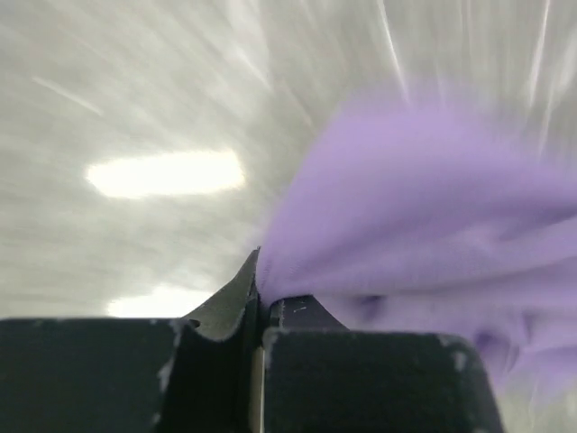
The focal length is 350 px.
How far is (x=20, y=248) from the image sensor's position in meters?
0.277

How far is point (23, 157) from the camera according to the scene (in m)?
0.271

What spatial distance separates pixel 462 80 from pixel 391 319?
20.1 cm

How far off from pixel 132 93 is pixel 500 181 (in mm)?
297

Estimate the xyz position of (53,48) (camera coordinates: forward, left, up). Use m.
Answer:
(0.266, 0.178, 0.130)

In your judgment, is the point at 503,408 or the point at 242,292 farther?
the point at 503,408

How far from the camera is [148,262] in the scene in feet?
0.926

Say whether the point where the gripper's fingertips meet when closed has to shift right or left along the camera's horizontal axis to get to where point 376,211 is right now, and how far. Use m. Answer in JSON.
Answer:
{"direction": "right", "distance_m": 0.076}

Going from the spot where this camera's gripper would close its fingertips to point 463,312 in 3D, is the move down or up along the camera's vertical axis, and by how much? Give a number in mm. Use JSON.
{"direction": "down", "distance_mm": 59}

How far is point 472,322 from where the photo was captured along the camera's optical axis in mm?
288

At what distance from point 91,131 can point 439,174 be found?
0.274 m

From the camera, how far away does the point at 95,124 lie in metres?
0.272

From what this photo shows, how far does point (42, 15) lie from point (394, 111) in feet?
0.914

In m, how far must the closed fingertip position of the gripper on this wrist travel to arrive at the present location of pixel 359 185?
0.150

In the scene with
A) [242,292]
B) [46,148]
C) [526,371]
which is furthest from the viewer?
[526,371]

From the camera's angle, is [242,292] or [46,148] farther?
[46,148]

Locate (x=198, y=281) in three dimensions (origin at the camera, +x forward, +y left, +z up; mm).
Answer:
(286, 72, -51)

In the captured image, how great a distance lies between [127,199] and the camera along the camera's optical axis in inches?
10.92

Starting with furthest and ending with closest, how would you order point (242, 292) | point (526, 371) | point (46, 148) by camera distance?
1. point (526, 371)
2. point (46, 148)
3. point (242, 292)

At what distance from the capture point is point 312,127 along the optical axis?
28.0cm

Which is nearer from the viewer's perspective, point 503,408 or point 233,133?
point 233,133

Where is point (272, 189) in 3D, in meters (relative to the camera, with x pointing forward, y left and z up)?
(0.282, 0.012, 0.023)

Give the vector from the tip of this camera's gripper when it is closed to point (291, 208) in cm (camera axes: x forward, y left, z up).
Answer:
(13.2, -0.9, 2.6)

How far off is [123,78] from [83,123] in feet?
0.154

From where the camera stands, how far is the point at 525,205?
0.284 metres

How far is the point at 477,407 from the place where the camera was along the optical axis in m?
0.029

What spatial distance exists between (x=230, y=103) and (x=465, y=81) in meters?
0.190
